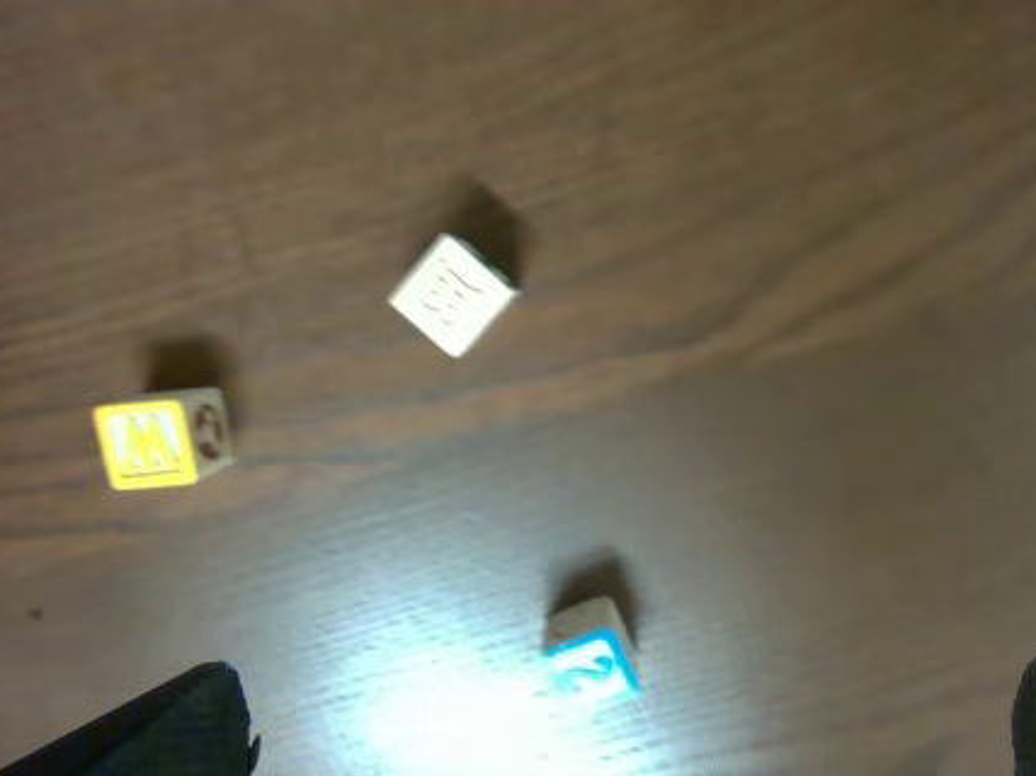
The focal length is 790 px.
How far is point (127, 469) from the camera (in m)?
0.27
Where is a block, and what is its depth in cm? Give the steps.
Pixel: (166, 432)
Edges: (155, 393), (174, 486)
Apparent span = √((174 − 155)² + (486 − 393)²) = 95 px
Real span ≈ 3.3 cm
Depth = focal length × real span / apparent span = 790 × 3.3 / 95 = 27.4 cm
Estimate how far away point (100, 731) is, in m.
0.08
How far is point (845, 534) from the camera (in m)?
0.32
